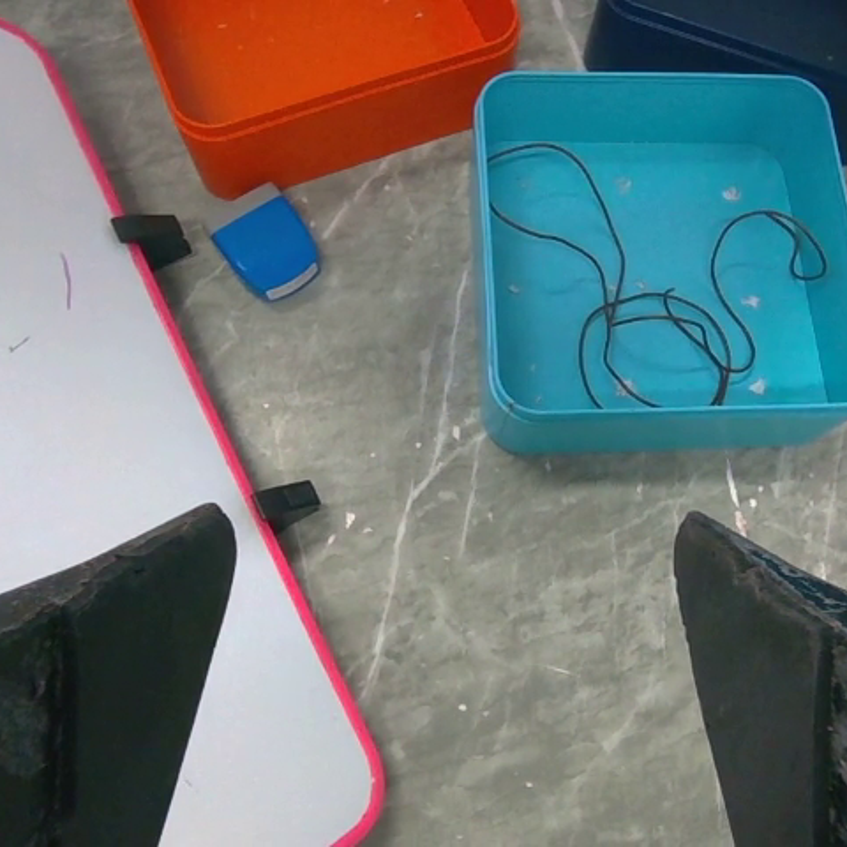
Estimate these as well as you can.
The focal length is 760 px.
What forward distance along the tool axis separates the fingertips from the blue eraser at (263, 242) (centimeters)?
about 23.2 cm
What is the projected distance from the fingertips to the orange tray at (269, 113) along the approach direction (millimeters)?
about 264 mm
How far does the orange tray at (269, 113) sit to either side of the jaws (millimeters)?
left 99 mm
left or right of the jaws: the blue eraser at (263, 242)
left
